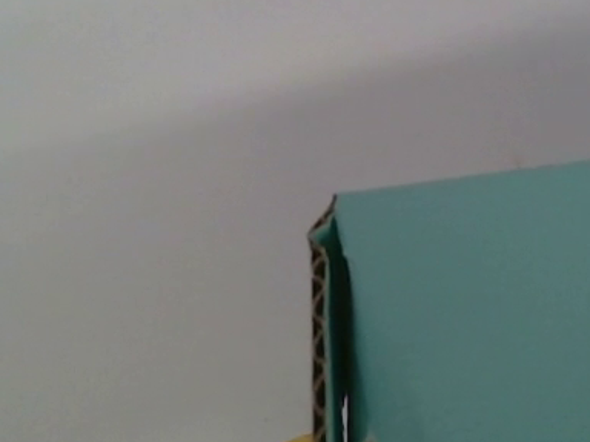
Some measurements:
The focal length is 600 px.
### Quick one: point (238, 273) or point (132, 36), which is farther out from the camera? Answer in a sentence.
Comparing how far point (132, 36) and point (238, 273) are from the camera, the farther is point (132, 36).

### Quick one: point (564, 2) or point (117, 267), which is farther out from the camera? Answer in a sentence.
Comparing how far point (117, 267) and point (564, 2) are from the camera, the farther is point (564, 2).

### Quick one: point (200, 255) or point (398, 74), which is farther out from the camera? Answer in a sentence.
Comparing how far point (398, 74) and point (200, 255) are from the camera, the farther is point (398, 74).

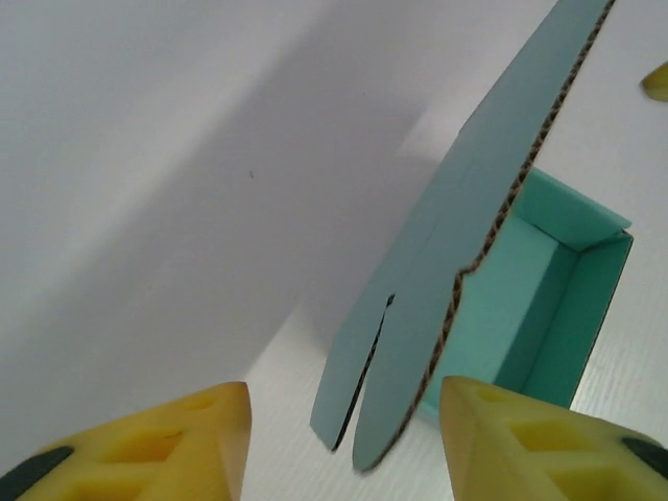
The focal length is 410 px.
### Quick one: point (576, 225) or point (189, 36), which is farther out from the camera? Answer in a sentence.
Comparing how far point (189, 36) and point (576, 225) are from the camera, the farther is point (189, 36).

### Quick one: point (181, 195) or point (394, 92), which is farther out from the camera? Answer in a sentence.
Comparing how far point (394, 92) and point (181, 195) are from the camera, the farther is point (394, 92).

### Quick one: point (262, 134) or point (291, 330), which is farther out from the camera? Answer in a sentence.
Comparing how far point (291, 330) and point (262, 134) are from the camera, the farther is point (262, 134).

